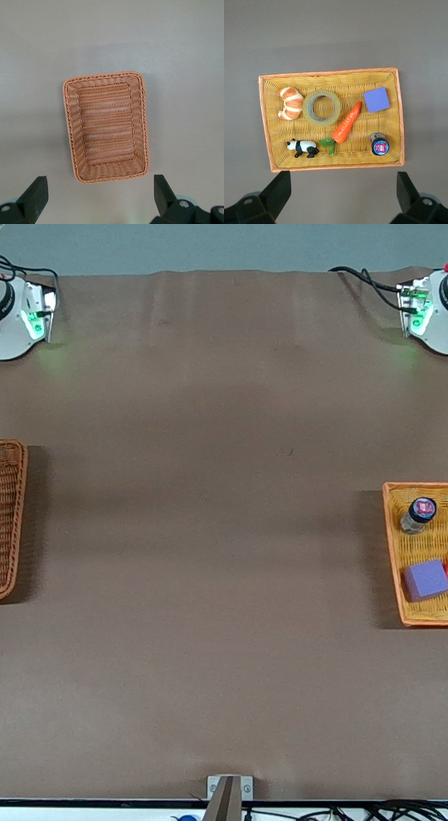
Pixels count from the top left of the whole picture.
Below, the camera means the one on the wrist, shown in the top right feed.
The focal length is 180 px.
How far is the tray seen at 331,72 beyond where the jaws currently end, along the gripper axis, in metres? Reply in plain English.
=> Measured along the approach axis, the fingertips are short of the tray seen at 331,72 by 0.354 m.
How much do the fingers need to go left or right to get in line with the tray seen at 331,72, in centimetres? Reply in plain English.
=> The left/right gap between the gripper fingers and the tray seen at 331,72 measures 5.8 cm left.
